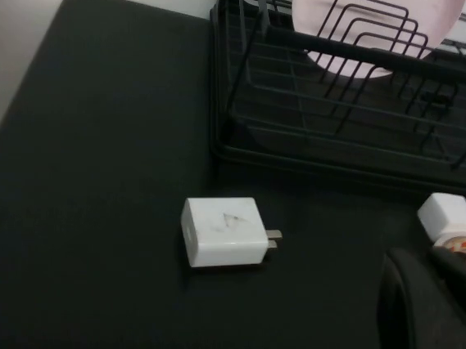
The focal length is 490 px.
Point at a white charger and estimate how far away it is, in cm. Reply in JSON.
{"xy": [224, 232], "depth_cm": 34.9}
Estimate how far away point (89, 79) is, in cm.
49.9
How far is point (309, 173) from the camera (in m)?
0.472
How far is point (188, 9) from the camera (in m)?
0.693
